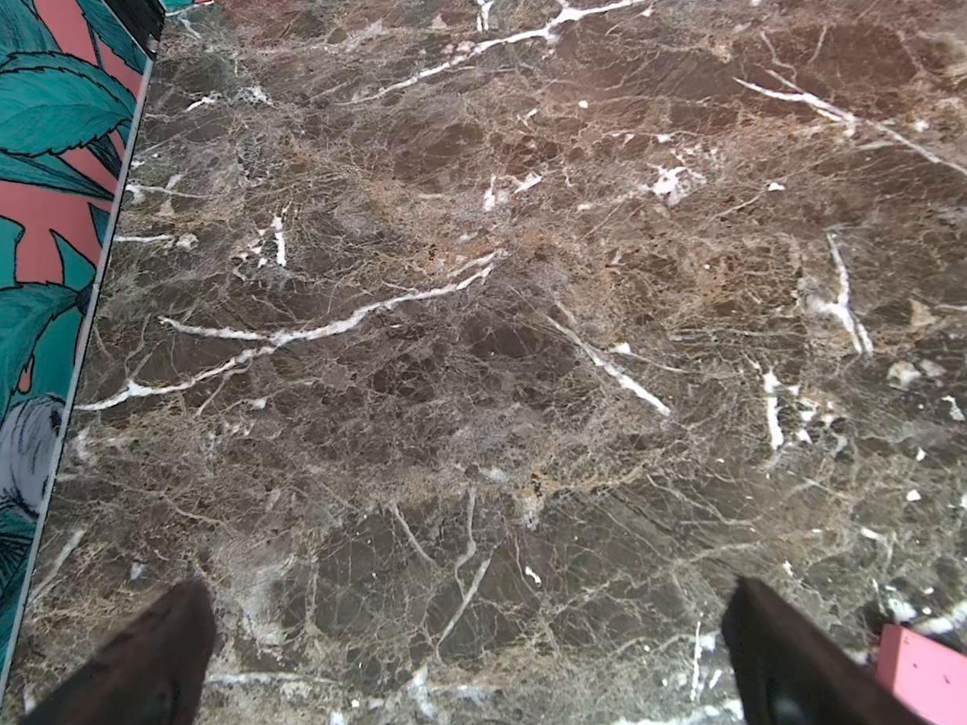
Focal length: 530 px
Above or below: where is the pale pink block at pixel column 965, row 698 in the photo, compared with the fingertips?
below
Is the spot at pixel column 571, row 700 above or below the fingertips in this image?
below
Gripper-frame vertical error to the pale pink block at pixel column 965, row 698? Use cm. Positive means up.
-14.4
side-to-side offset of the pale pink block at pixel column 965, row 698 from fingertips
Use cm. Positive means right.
20.5
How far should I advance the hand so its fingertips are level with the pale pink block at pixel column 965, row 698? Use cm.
6.4
